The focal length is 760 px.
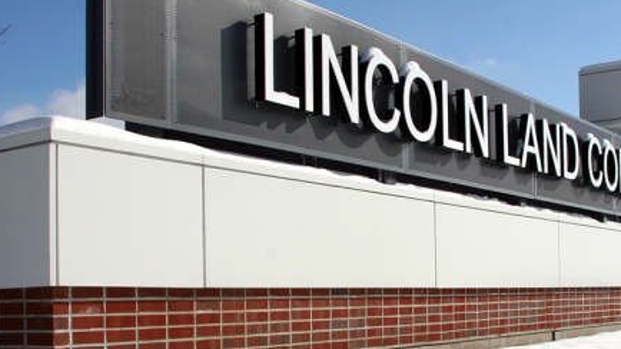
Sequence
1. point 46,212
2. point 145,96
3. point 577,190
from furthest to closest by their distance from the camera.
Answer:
point 577,190, point 145,96, point 46,212

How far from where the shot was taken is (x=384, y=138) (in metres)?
8.56

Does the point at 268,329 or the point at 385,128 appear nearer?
the point at 268,329

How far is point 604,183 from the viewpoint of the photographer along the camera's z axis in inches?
537

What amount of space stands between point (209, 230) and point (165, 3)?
6.45ft

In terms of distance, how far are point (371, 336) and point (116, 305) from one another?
300cm

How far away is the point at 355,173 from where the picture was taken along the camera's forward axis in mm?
8540

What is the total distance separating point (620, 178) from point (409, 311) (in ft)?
27.1

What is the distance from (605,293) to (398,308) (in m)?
6.13

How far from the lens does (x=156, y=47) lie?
242 inches

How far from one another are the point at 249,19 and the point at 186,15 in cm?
75

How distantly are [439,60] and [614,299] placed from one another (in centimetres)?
578

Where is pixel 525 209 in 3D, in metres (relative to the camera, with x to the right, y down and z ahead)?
(2.91, 0.47, 10.07)

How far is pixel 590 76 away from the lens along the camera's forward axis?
1718 centimetres

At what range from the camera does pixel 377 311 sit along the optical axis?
738cm

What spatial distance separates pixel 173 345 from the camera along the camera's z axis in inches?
212

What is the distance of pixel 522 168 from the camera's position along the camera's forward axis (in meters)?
11.2

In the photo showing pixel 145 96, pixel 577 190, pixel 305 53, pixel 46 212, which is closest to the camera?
pixel 46 212

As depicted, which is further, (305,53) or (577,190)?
(577,190)

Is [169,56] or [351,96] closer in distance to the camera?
[169,56]

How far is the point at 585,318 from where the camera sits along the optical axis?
11531 millimetres

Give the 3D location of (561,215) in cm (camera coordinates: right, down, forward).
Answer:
(372, 60, 1104)

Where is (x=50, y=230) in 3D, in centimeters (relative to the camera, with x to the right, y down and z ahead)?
(-156, 34, 463)
